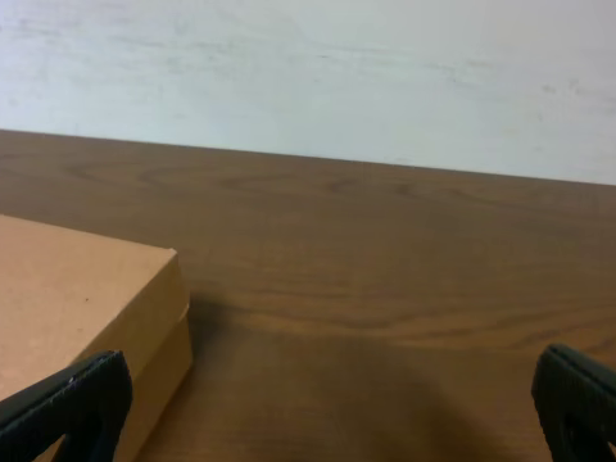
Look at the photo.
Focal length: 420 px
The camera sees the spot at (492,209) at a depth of 20.3 in.
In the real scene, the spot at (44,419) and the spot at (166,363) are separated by 7.7 in, point to point.
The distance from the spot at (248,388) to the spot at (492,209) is 15.0 in.
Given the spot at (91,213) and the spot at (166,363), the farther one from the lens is the spot at (91,213).
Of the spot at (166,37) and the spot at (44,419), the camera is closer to the spot at (44,419).
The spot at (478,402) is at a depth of 11.2 in.
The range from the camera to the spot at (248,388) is 11.3 in.
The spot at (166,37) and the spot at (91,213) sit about 9.8 in from each other.
